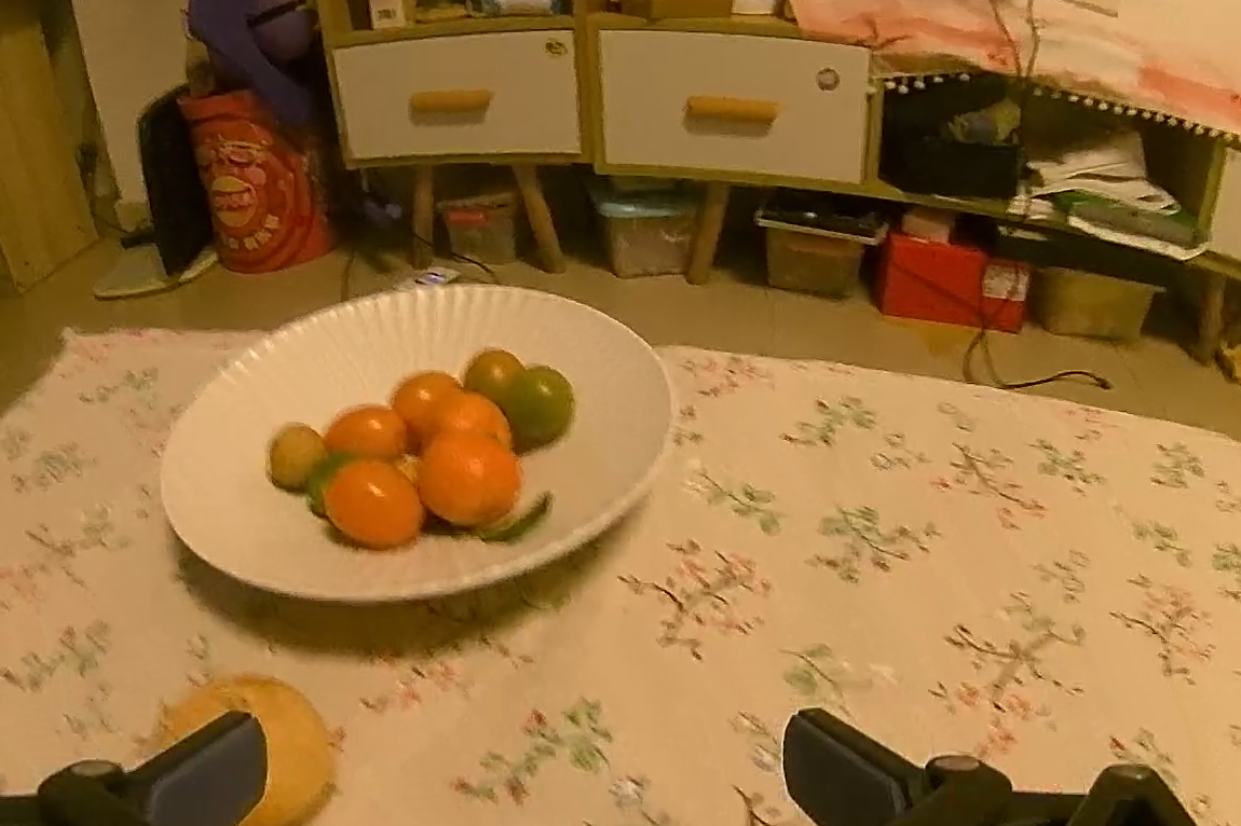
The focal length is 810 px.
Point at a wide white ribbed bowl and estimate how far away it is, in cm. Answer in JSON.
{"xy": [342, 357], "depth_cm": 38.2}
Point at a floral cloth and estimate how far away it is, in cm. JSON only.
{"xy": [1055, 591], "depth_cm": 26.7}
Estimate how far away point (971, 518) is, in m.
0.301
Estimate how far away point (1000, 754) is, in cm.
22.1
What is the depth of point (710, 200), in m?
1.070
